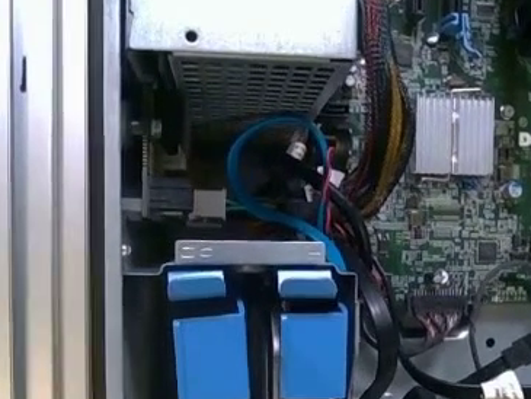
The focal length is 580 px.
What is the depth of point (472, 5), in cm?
31.0
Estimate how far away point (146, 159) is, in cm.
17.4
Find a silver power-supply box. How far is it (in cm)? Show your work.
Position in the image: (250, 6)
Endpoints: (131, 24), (357, 24)
Apparent span = 357 - 131 = 226 px
Real span ≈ 6.1 cm
Distance from the camera = focal length * real span / apparent span = 580 * 6.1 / 226 = 15.7 cm
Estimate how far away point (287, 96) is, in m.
0.197
